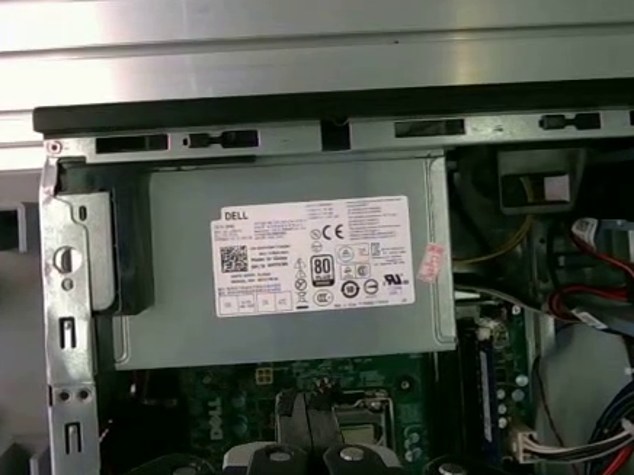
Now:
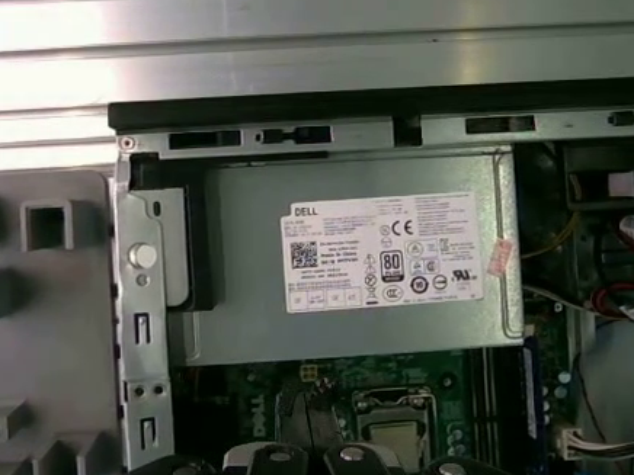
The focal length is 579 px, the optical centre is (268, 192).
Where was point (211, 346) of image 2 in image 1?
[139, 350]
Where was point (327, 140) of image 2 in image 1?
[255, 144]
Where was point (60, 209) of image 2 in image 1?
[14, 212]
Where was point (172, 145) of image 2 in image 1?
[99, 150]
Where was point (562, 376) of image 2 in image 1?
[519, 380]
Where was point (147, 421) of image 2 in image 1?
[72, 426]
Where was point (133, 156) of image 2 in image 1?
[60, 160]
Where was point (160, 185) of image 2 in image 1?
[87, 189]
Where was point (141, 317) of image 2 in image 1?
[67, 321]
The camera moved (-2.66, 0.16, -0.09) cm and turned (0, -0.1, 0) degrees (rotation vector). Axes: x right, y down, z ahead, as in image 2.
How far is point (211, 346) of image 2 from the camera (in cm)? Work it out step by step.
Match in image 1: (139, 350)
Lens distortion: small
Without the rotation = (139, 350) rotated by (0, 0.1, 0) degrees = (140, 350)
Parallax in x = 140 − 211 = -71 px
Pixels from centre = 140 − 268 = -128 px
Depth = (focal length × move right − pixels from centre × move ahead) / parallax = (579 × (-2.66) − (-128) × (-0.09)) / (-71) = (-1540.14 − 11.52) / (-71) = -1551.66 / (-71) = 21.9 cm
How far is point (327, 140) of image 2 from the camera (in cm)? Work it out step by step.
Match in image 1: (255, 144)
Lens distortion: small
Without the rotation = (255, 144) rotated by (0, 0.1, 0) degrees = (256, 144)
Parallax in x = 256 − 327 = -71 px
Pixels from centre = 256 − 268 = -12 px
Depth = (focal length × move right − pixels from centre × move ahead) / parallax = (579 × (-2.66) − (-12) × (-0.09)) / (-71) = (-1540.14 − 1.08) / (-71) = -1541.22 / (-71) = 21.7 cm
